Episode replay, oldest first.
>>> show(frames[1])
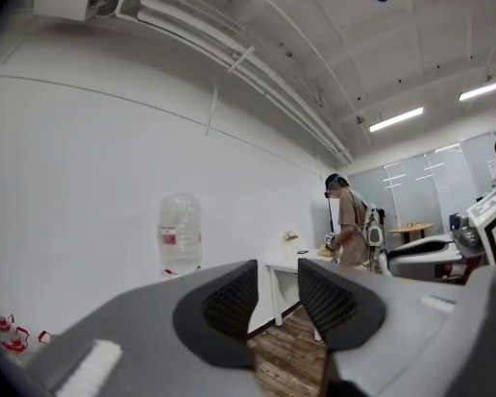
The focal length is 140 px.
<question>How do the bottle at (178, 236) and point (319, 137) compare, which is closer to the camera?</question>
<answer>The bottle at (178, 236) is nearer the lens.</answer>
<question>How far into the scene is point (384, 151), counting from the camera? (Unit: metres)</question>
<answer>Around 2.64 m.</answer>
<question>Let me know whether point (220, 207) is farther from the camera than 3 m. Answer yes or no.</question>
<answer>No.</answer>
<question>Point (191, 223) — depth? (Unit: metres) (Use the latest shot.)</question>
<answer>Close to 0.86 m.</answer>
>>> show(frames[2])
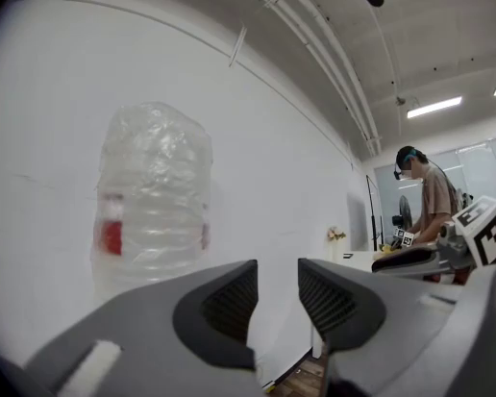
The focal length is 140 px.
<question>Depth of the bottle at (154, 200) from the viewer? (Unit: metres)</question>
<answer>0.22 m.</answer>
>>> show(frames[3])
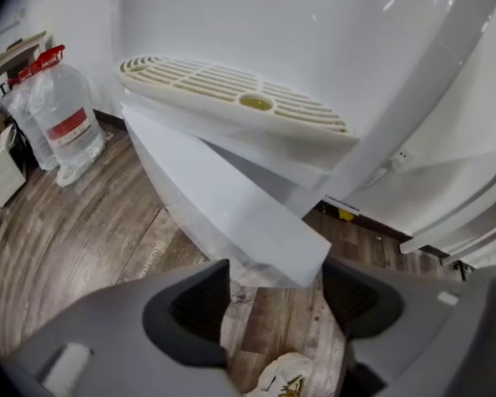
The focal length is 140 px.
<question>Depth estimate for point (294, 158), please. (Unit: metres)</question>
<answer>Approximately 0.09 m.</answer>
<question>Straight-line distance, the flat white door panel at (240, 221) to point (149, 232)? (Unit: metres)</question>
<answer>About 0.48 m apart.</answer>
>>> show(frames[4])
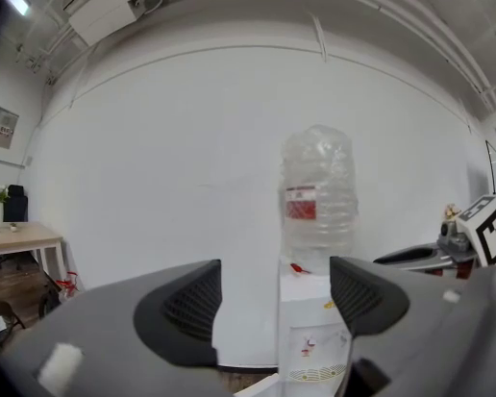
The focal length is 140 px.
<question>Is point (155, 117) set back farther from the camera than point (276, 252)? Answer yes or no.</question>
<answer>Yes.</answer>
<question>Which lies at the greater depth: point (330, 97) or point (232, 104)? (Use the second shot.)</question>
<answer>That would be point (330, 97).</answer>
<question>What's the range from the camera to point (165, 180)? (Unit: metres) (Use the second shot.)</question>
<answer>Roughly 0.23 m.</answer>
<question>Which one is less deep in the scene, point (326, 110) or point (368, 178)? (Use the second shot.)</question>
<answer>Looks like point (368, 178).</answer>
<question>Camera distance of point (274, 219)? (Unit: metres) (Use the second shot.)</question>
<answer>Point (274, 219) sits about 0.75 m away.</answer>
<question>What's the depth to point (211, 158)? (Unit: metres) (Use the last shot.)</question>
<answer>Approximately 0.67 m.</answer>
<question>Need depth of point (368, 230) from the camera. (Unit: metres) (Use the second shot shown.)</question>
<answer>The camera is 2.41 m from point (368, 230).</answer>
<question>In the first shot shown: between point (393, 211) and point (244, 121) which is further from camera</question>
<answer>Point (393, 211) is more distant.</answer>
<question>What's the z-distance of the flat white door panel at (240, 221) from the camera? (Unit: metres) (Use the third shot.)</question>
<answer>That's 0.08 m.</answer>
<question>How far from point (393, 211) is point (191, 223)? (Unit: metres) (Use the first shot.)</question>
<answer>Close to 4.05 m.</answer>
